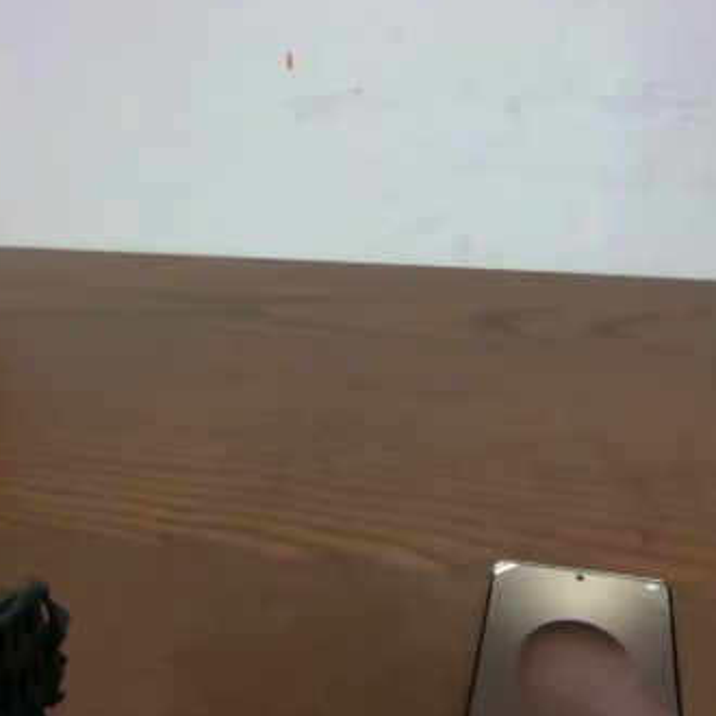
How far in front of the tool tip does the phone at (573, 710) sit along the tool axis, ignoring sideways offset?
~0.109m
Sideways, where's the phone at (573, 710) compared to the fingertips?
Right: 0.056m
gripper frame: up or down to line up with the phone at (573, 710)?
Down
